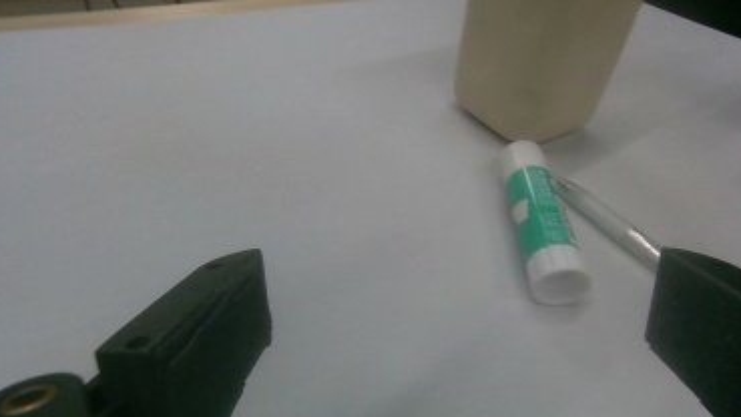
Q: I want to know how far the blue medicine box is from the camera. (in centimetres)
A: This photo doesn't show any blue medicine box.
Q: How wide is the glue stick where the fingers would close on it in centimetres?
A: about 2.5 centimetres
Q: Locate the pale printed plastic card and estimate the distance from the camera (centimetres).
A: I can't tell, because I don't see any pale printed plastic card.
